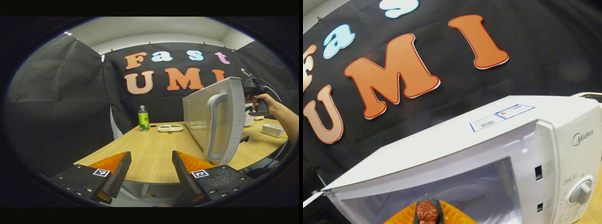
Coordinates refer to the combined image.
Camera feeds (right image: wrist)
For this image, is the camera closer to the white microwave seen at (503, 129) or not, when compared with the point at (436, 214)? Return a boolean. False
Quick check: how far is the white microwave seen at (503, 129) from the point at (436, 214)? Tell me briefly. Roughly 4.4 in in a straight line.
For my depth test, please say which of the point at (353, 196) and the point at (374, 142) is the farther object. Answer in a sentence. It's the point at (374, 142).
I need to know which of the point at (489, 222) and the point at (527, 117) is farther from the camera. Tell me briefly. the point at (489, 222)
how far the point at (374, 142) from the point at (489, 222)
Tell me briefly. approx 21.3 in
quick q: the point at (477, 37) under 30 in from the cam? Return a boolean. True
